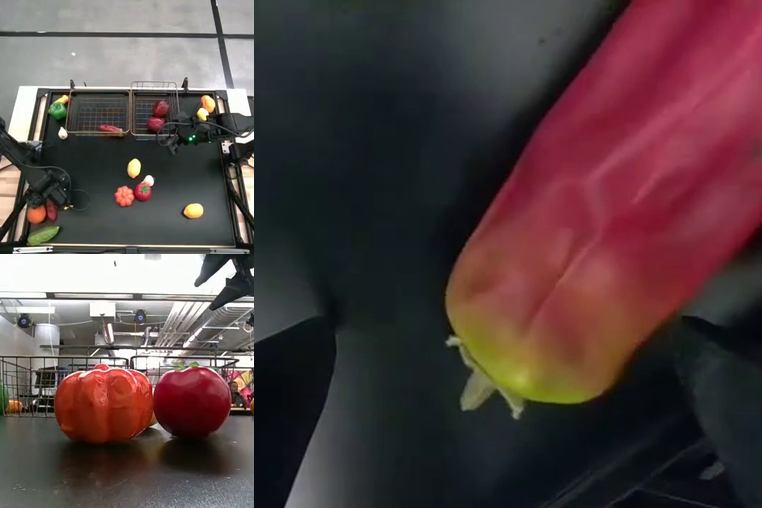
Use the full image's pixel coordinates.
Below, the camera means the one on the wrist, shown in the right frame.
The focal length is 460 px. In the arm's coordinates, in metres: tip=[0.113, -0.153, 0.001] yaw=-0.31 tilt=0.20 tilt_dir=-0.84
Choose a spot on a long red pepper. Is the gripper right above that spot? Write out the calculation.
Long red pepper: pixel (678, 185)
Going straight down, the gripper lands at: (510, 340)
Error right in the image ~ 0.025 m
Error up in the image ~ 0.041 m
Image right, in the arm's axes = (cos(yaw), sin(yaw)) = (cos(-0.31), sin(-0.31)) = (0.952, -0.305)
Image up, in the arm's axes = (-sin(yaw), cos(yaw)) = (0.305, 0.952)
Move = error right * image right + error up * image up = 0.025 * (0.952, -0.305) + 0.041 * (0.305, 0.952) = (0.036, 0.031) m
New position = tip + move = (0.113, -0.153) + (0.036, 0.031) = (0.149, -0.122) m
Distance to move = sqrt(0.036**2 + 0.031**2) = 0.048 m
Lined up (within 0.02 m)? 0.048 >= 0.02, so no
